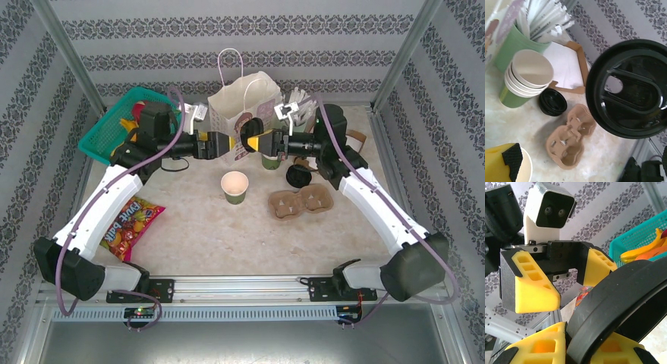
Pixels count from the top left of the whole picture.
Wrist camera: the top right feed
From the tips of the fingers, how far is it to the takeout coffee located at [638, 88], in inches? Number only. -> 2.6
